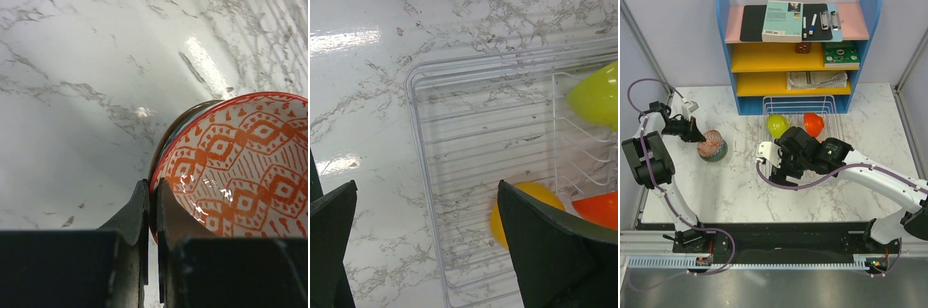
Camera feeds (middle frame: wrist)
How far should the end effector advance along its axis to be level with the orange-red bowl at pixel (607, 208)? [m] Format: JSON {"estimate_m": 0.064}
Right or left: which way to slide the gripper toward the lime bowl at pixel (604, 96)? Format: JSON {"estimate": "right"}
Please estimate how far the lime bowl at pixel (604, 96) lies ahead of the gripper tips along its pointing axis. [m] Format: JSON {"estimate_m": 0.149}
